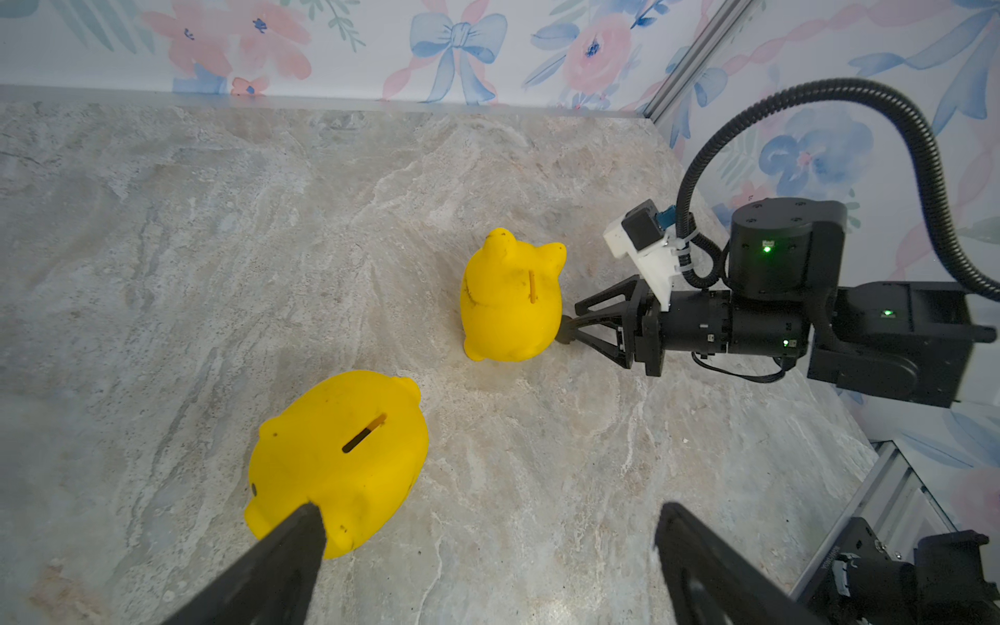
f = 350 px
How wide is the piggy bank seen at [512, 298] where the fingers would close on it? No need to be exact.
Looks like 9 centimetres.

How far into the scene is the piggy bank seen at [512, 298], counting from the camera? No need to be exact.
I'd say 30 centimetres.

